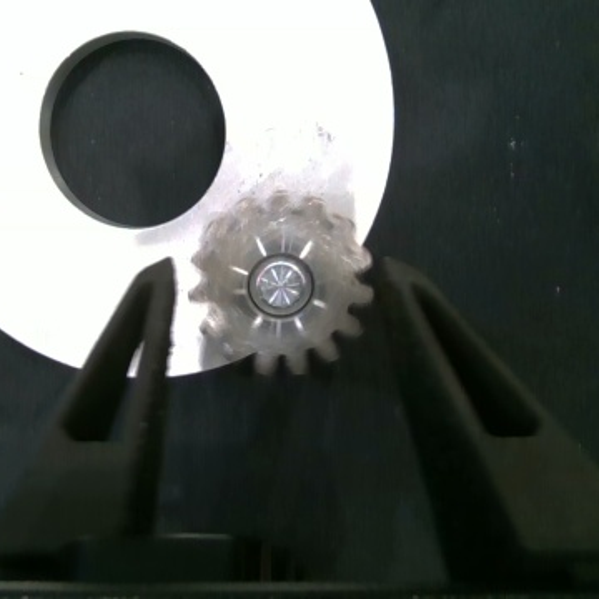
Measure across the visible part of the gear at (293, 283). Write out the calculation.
Physical size ≈ 3.5 cm
Edges: (202, 279), (369, 287)
Apparent size = √((369 − 202)² + (287 − 279)²) = 167 px
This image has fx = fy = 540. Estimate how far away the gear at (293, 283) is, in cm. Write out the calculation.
Distance = focal length × physical size ÷ apparent size = 540 × 3.5 ÷ 167 = 11.3 cm
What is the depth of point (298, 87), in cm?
14.0
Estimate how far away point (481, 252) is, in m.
0.150
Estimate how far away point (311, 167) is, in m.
0.143
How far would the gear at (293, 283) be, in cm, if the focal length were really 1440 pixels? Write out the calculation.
Distance = focal length × physical size ÷ apparent size = 1440 × 3.5 ÷ 167 = 30.2 cm
